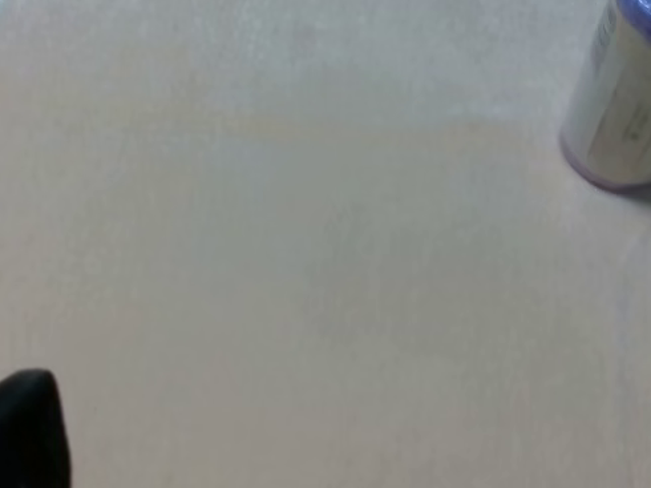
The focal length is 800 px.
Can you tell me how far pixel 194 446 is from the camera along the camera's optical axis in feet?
1.082

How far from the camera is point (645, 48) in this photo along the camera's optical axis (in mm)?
324

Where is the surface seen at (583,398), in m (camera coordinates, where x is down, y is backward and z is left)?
(0.065, -0.337, -0.109)

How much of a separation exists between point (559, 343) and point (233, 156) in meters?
0.184

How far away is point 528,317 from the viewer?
359mm

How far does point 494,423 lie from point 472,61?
210 mm

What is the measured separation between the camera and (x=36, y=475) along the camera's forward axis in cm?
9.6

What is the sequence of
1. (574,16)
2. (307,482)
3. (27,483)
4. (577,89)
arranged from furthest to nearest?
(574,16)
(577,89)
(307,482)
(27,483)

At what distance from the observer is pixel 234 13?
465 mm

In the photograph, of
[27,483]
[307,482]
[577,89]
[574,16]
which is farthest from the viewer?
[574,16]

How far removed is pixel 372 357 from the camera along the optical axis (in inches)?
13.78

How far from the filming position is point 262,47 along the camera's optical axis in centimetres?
45.2

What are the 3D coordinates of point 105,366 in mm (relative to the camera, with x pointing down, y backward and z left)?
(52, -351, 93)

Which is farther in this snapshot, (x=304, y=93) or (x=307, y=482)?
(x=304, y=93)

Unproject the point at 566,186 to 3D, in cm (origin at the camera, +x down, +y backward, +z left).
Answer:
(-2.9, -40.0, -12.1)

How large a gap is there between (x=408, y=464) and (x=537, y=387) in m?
0.065

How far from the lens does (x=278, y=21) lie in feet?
1.517

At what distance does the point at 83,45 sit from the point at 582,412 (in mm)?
321

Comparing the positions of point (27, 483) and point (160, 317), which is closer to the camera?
point (27, 483)

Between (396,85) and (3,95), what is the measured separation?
0.207m

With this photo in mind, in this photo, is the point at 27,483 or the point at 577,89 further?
the point at 577,89

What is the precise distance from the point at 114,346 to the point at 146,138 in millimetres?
116

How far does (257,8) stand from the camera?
46.8cm
